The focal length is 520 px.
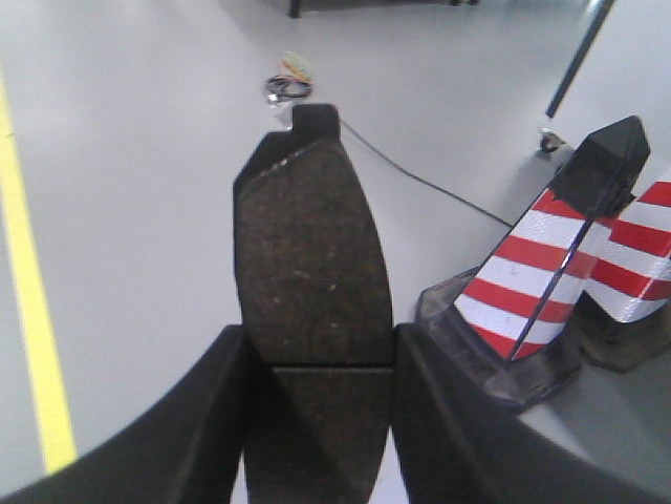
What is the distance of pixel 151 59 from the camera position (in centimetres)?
212.1

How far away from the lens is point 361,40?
2.571 metres

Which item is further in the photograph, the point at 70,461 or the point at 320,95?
the point at 320,95

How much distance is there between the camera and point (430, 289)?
1.386 m

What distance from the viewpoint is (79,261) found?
1.336 meters

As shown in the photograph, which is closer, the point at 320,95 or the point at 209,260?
the point at 209,260

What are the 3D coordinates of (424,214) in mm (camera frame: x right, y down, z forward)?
(331, -46, 1690)

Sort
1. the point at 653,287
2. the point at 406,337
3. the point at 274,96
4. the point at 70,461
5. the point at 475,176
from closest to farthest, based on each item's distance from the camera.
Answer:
the point at 406,337 → the point at 70,461 → the point at 653,287 → the point at 475,176 → the point at 274,96

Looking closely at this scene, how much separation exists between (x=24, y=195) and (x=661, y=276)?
1.678 meters

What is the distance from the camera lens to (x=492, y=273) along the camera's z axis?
1.175 metres

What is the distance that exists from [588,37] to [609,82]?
184mm

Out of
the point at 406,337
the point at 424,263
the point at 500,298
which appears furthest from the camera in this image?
the point at 424,263

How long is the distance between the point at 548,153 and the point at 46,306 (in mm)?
1819

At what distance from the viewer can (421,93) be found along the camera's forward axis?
2.272 metres

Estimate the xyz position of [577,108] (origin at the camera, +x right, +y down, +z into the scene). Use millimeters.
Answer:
(920, -435, 1888)

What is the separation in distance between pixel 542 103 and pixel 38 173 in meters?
2.054

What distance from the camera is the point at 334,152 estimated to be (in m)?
0.110

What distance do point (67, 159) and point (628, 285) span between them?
63.83 inches

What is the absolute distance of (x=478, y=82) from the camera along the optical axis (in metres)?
2.429

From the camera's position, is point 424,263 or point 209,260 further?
point 424,263

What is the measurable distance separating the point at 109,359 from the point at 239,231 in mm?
1172

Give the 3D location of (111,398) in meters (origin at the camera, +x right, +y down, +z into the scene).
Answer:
(-0.443, 0.356, 1.093)

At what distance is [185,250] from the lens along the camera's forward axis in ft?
4.624
